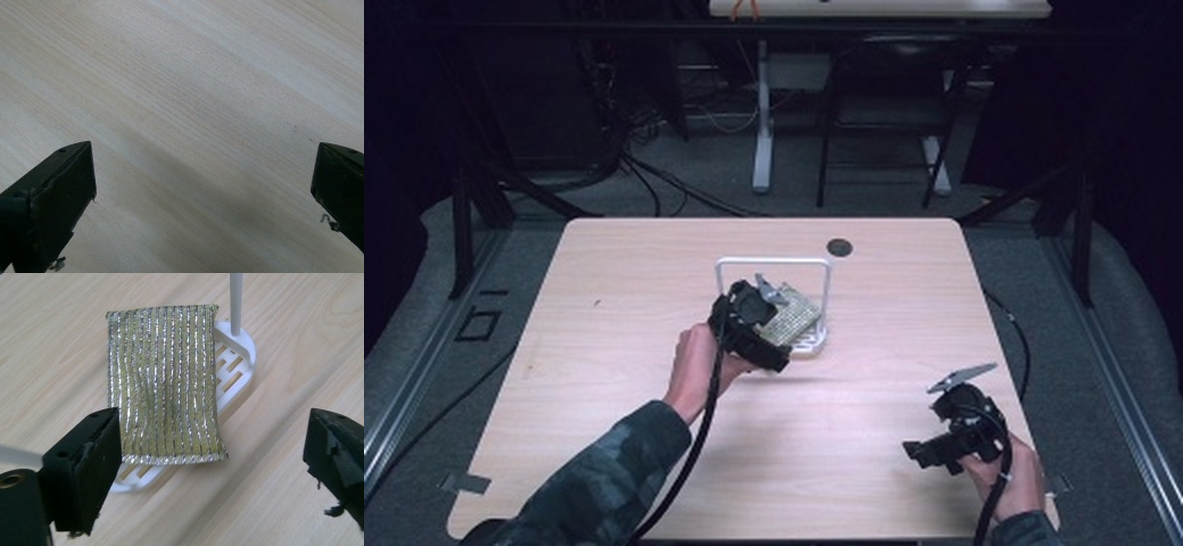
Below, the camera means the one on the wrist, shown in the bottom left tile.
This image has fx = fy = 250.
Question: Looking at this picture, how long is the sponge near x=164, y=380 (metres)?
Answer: 0.129 metres

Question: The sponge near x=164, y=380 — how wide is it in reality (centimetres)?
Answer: 8.7 centimetres

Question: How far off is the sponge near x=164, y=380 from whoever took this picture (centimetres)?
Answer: 19.4 centimetres

